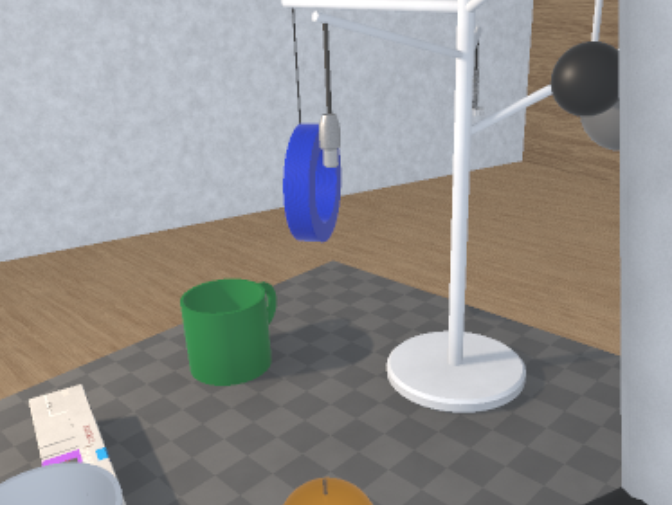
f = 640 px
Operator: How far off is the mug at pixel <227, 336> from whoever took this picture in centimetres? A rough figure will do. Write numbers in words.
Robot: Fifty-nine centimetres
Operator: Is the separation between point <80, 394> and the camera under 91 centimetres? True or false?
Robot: True
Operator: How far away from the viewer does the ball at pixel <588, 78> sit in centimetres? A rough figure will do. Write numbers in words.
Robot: Thirty-seven centimetres
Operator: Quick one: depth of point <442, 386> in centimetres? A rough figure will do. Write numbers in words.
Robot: Fifty-seven centimetres
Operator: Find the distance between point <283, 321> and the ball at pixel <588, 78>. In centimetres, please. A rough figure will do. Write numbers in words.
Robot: Forty-five centimetres
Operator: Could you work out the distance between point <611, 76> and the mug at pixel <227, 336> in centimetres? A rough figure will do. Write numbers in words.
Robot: Thirty-eight centimetres
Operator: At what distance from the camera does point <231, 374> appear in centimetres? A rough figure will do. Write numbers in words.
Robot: Sixty-one centimetres
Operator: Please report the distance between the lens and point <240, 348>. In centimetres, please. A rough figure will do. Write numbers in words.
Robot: Sixty centimetres
